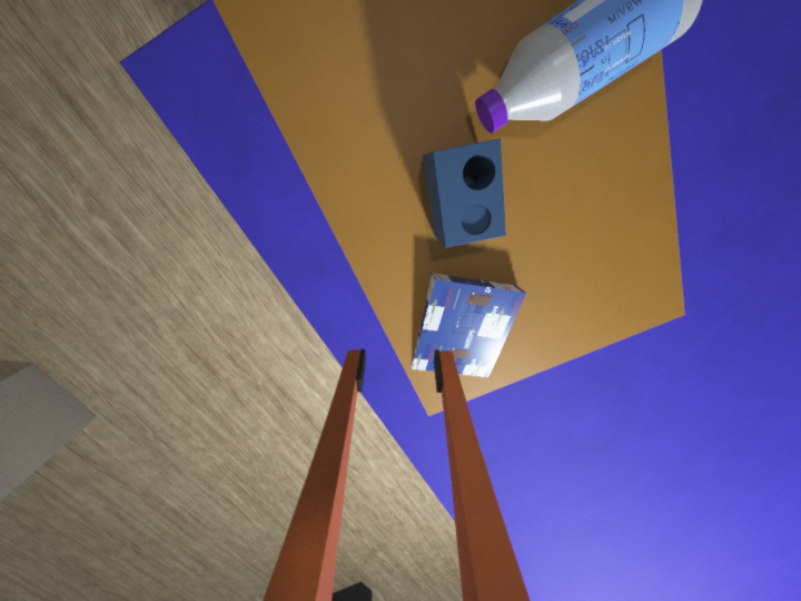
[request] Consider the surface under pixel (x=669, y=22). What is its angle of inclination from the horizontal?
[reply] 30 degrees
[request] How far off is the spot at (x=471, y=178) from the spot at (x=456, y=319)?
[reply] 5.9 in
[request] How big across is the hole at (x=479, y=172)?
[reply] 1.1 in
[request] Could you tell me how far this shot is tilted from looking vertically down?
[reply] 22 degrees
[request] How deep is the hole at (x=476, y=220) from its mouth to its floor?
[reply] 0.2 in
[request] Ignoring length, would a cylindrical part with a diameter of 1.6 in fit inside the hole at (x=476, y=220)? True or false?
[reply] False
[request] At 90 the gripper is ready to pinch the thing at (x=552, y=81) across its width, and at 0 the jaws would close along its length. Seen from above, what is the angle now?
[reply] 32 degrees
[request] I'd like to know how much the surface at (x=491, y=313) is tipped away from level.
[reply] 11 degrees
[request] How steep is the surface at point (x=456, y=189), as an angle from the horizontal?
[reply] 0 degrees
